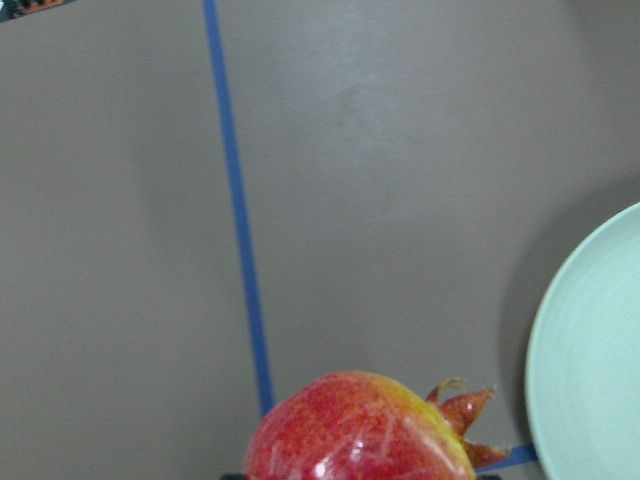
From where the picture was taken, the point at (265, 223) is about 13 inches away.
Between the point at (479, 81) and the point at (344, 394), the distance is 10 inches.
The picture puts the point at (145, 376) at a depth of 13 inches.
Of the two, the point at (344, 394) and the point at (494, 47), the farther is the point at (494, 47).
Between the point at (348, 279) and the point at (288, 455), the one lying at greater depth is the point at (348, 279).
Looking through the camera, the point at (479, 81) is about 13 inches away.
